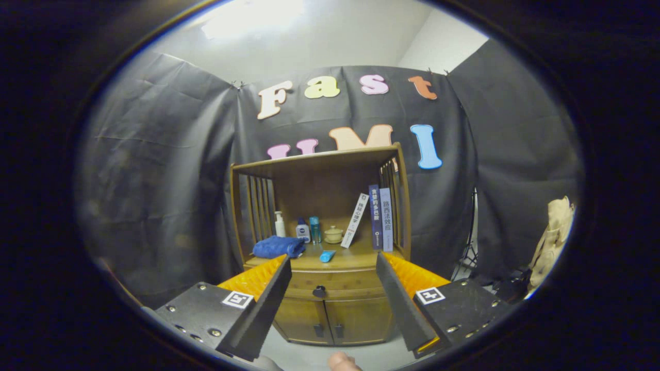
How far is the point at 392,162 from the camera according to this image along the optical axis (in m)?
0.56

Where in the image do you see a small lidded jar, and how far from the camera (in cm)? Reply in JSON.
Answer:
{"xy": [333, 235], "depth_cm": 68.9}

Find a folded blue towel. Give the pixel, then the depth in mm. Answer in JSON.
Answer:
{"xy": [278, 247], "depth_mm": 532}

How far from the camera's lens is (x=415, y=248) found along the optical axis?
81.3 cm

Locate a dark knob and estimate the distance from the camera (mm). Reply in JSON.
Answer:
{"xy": [319, 291], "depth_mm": 413}

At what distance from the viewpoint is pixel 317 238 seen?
72.2 centimetres

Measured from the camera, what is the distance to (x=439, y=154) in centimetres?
83.9

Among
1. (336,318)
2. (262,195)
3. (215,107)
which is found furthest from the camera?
(215,107)

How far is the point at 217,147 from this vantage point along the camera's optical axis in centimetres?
81.1

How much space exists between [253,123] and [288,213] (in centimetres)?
73.1

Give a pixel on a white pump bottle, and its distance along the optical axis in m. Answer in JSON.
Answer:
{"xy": [279, 224], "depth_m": 0.715}

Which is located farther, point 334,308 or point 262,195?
point 262,195

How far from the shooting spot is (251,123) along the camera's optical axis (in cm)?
95.3

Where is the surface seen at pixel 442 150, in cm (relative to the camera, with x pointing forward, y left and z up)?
(83.9, -66.0, 29.5)

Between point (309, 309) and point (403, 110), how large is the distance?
4.103 ft

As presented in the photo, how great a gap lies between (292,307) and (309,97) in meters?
1.27

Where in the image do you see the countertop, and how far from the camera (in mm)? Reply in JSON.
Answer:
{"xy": [356, 257], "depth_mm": 521}

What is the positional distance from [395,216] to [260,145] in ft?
2.86

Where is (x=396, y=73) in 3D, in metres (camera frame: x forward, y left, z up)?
(0.887, -0.473, 1.023)

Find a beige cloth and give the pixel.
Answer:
(554, 237)

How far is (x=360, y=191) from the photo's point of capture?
2.614 feet

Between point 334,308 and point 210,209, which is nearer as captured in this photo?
point 334,308

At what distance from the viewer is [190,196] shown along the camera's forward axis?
1.945 feet
